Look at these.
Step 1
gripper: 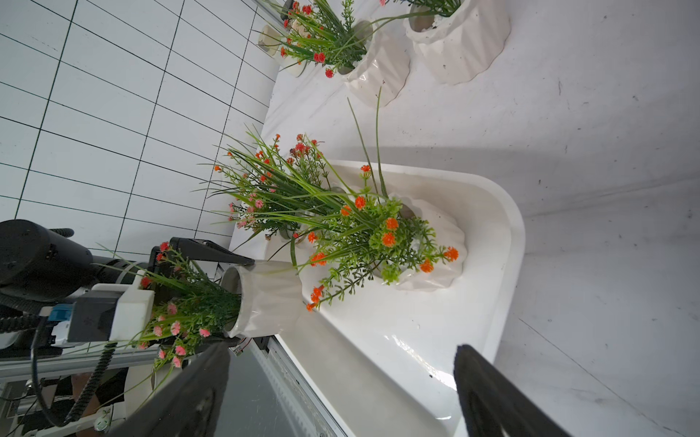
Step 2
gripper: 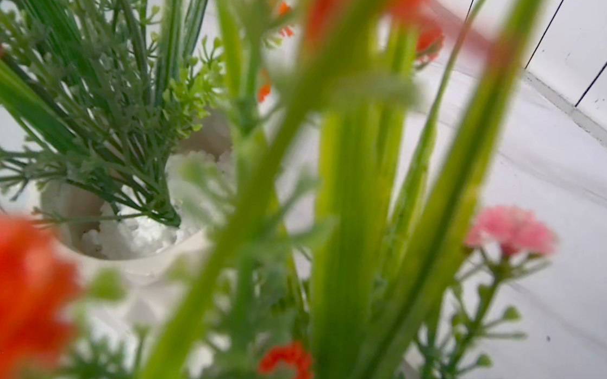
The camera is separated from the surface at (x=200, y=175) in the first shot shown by 74.1 centimeters.
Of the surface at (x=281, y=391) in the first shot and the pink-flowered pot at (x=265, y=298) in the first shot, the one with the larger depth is the surface at (x=281, y=391) in the first shot.
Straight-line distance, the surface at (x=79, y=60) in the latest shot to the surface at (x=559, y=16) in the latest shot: 32.4 centimeters.
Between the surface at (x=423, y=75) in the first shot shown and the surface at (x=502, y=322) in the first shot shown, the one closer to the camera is the surface at (x=502, y=322) in the first shot shown.
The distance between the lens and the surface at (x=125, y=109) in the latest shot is 11.8 centimeters.
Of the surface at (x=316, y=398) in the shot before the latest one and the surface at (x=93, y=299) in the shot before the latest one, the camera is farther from the surface at (x=316, y=398) in the shot before the latest one.
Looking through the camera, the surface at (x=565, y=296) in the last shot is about 18.9 centimeters away.
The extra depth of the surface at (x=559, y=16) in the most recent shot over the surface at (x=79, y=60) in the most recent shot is 16.9 centimeters.
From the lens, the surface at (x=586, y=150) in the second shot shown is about 25.0 centimeters away.
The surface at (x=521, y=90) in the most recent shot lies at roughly 28.7 centimeters from the camera.
